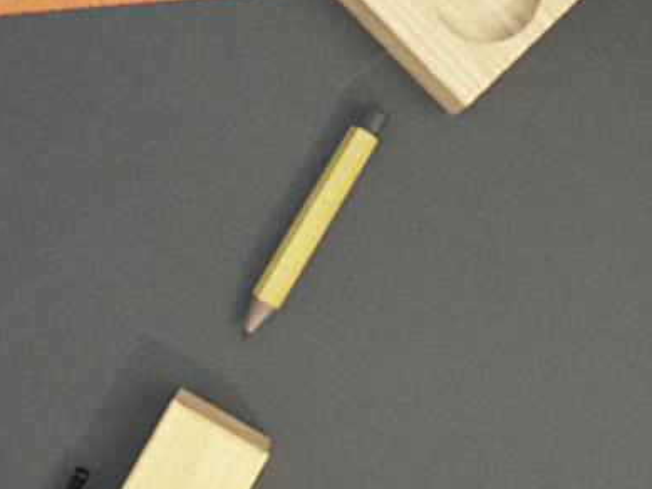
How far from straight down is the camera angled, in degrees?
3 deg
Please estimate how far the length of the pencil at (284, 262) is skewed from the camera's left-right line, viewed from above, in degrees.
59 deg
